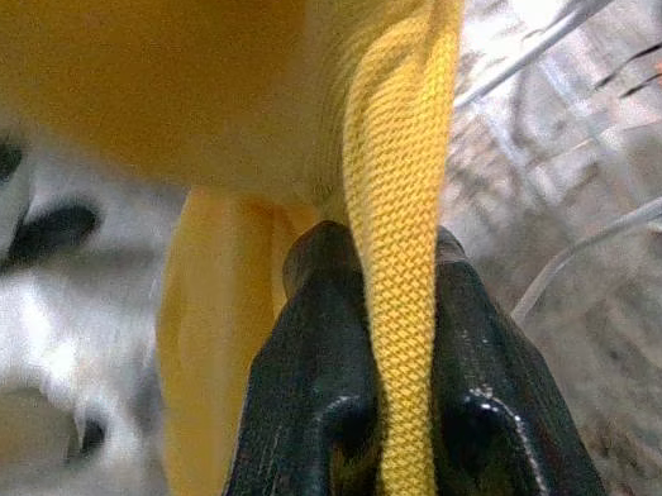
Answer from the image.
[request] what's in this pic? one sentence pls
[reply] A close-up of a black two-finger gripper with a strip of yellow woven fabric between its fingers, against a blurry grey and white background.
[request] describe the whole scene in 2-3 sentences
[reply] Two black gripper fingers point up from the bottom of the frame, with a fold of yellow textured cloth running between them. More of the yellow cloth hangs behind the fingers and fills the upper left, out of focus. The background is blurry grey and white, with dark spots on the left and thin pale rods or wires on the right.
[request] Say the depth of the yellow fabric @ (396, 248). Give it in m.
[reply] 0.061 m
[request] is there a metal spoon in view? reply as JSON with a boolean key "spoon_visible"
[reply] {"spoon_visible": false}
